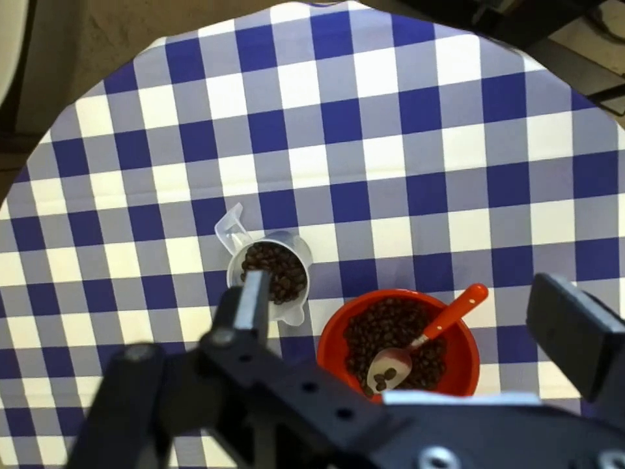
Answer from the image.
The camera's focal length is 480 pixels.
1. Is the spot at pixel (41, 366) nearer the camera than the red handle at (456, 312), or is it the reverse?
the red handle at (456, 312)
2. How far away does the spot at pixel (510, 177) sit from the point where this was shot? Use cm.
about 49 centimeters
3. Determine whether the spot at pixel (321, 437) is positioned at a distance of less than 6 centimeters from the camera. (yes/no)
no
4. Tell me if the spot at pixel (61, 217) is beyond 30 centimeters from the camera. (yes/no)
yes
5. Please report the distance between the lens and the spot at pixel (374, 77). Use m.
about 0.49 meters
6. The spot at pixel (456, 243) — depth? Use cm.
about 51 centimeters
